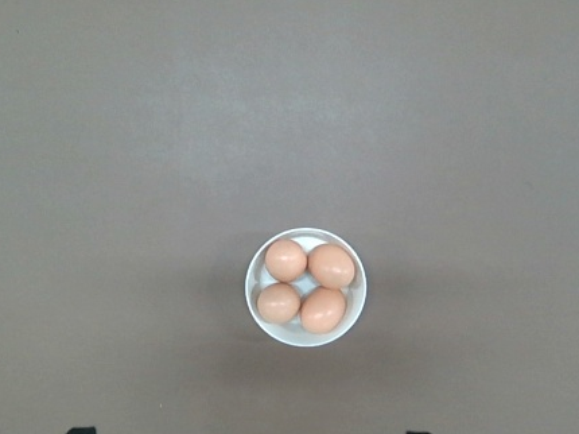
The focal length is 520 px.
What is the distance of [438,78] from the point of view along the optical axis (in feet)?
1.804

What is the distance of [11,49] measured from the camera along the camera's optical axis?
0.542 metres

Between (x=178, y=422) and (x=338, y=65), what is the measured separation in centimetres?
42.3

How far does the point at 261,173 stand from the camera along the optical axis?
0.553 metres

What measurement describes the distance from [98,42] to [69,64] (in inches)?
1.49

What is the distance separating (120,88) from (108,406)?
34.4 cm

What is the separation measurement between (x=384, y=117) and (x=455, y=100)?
0.077m

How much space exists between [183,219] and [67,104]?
16.7cm

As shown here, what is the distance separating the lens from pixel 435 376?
0.569m

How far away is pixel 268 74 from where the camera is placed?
0.547m

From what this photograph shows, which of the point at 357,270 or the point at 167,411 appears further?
the point at 167,411

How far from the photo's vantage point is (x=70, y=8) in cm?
54.1

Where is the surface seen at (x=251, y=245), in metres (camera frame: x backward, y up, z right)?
(-0.557, -0.032, -0.041)

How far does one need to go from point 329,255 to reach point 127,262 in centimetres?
21.7

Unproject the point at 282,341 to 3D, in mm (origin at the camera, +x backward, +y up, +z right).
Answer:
(-564, -137, -8)

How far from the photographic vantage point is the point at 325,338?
0.520 meters

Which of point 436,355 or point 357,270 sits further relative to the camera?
point 436,355

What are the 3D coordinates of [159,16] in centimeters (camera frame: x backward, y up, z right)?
(-54.2, 20.2, -13.2)

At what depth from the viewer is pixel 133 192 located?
552 millimetres

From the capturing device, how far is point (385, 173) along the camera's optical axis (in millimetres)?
555
